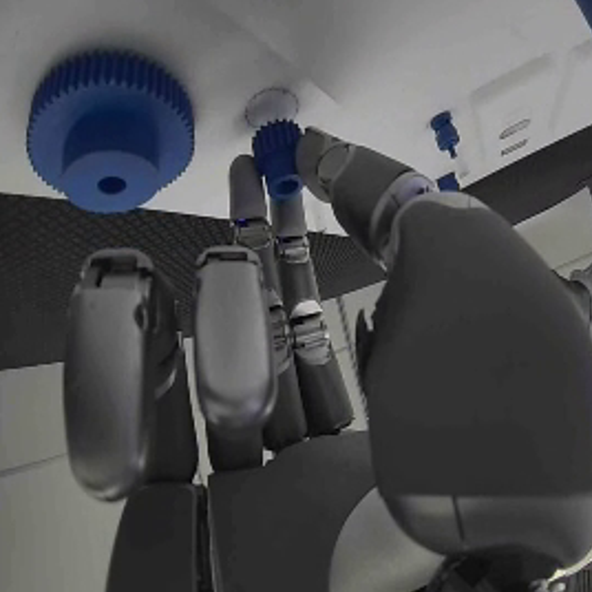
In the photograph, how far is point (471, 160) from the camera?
21.2 centimetres

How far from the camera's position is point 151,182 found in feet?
0.331

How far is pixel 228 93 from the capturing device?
4.04 inches

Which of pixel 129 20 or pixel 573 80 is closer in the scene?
pixel 129 20

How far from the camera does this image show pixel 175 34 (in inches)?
2.91

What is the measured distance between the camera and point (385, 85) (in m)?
0.116

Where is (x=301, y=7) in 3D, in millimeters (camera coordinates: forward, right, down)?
(76, -2, -71)

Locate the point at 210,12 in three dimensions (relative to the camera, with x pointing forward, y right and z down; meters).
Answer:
(0.071, -0.028, -0.064)

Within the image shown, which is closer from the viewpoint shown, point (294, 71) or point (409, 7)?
point (409, 7)

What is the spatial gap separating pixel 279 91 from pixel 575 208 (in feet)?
4.825

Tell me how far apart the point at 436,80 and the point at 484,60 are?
27mm

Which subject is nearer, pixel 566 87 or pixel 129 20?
pixel 129 20

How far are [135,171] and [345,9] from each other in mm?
82

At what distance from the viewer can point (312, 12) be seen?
7.8 cm

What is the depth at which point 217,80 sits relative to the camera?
0.095 m

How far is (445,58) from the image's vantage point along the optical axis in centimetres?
10.3

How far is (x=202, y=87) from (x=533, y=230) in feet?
4.971

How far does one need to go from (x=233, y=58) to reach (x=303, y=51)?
2.5cm

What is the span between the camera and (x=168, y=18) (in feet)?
0.225

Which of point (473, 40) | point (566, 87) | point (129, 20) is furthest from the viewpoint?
point (566, 87)

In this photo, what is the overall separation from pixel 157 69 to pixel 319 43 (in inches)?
2.17

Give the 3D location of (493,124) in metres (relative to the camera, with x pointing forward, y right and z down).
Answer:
(0.154, 0.128, -0.091)

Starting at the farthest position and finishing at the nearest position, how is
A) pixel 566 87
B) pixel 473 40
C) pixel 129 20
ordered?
pixel 566 87 → pixel 473 40 → pixel 129 20
